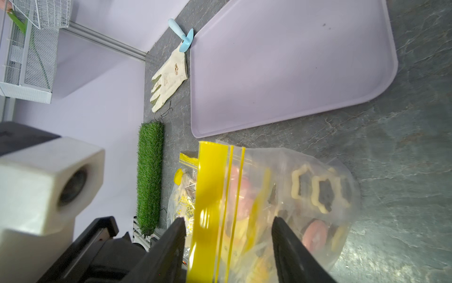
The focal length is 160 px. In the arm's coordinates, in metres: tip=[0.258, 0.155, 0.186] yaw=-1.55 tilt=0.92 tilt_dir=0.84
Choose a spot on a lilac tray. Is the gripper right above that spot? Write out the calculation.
Lilac tray: at (288, 59)
Going straight down, the gripper lands at: (227, 227)
Offset right in the image ≈ -0.028 m, ignoring height (the point only appears right of the landing spot because of the viewpoint)
Offset up in the image ≈ 0.188 m
Image right, in the arm's axes = (cos(yaw), sin(yaw)) = (cos(-1.55), sin(-1.55)) = (0.021, -1.000)
Image up, in the arm's axes = (-sin(yaw), cos(yaw)) = (1.000, 0.021)
Move = offset right * image right + offset up * image up = -0.028 * (0.021, -1.000) + 0.188 * (1.000, 0.021) = (0.187, 0.032) m
Target = tip + move = (0.258, 0.155) + (0.187, 0.032) = (0.445, 0.187) m
Distance to move = sqrt(0.187^2 + 0.032^2) = 0.190 m
Lined up (within 0.02 m)? 0.190 >= 0.02, so no
